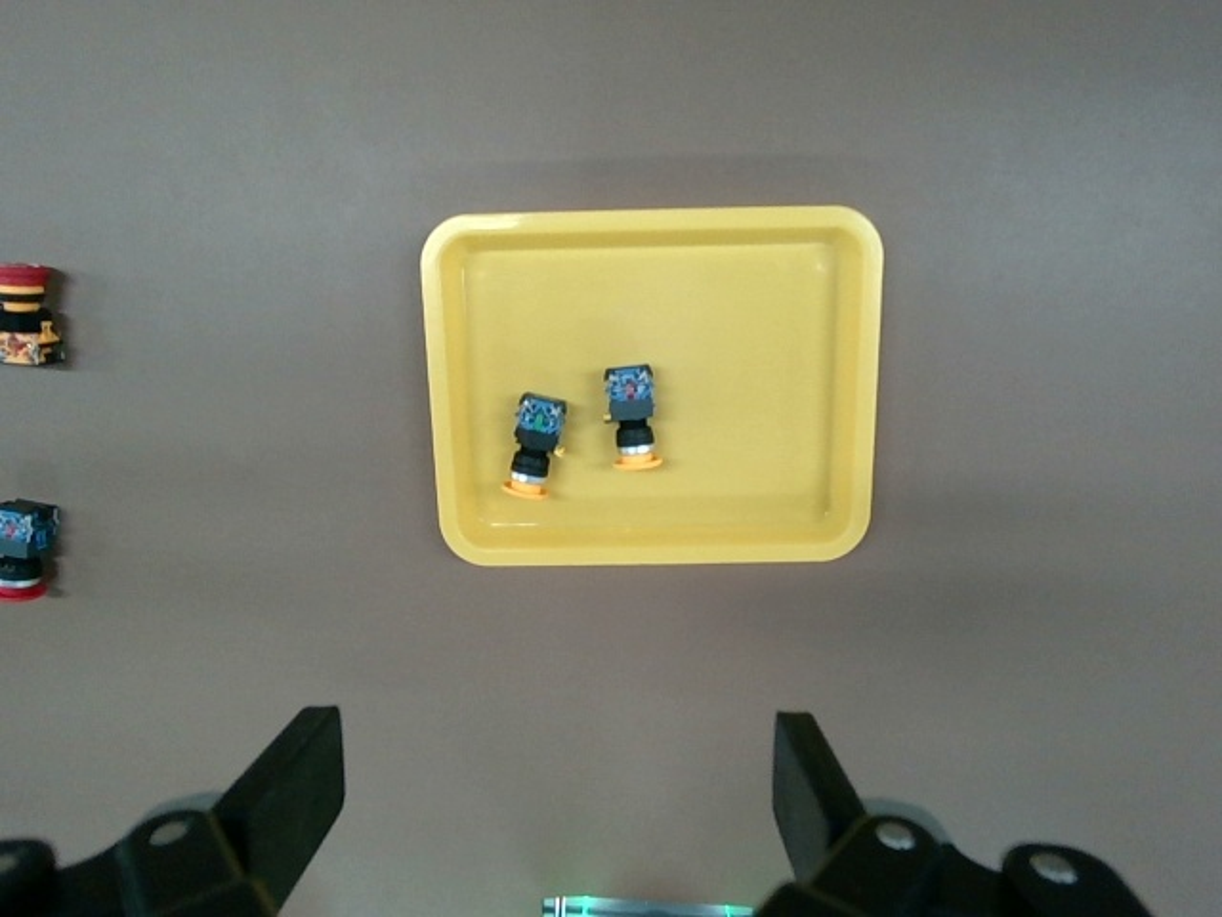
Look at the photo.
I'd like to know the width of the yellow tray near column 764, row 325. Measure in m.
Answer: 0.334 metres
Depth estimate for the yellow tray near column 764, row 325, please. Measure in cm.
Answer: 56.4 centimetres
